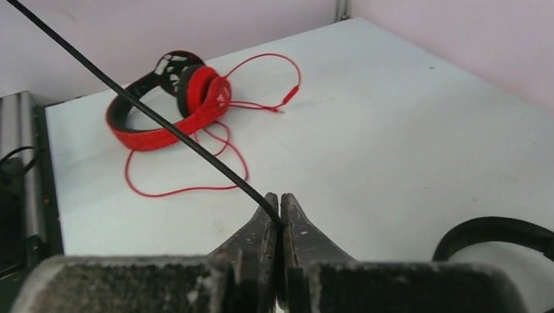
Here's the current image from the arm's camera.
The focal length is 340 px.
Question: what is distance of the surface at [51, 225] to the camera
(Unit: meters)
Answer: 0.418 m

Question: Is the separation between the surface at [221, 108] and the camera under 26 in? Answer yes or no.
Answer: yes

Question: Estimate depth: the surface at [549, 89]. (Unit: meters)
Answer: 0.519 m

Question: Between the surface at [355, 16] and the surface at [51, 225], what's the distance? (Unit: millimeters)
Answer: 778 mm

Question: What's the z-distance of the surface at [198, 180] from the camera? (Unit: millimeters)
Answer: 454 mm

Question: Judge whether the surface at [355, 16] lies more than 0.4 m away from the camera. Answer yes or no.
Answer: yes

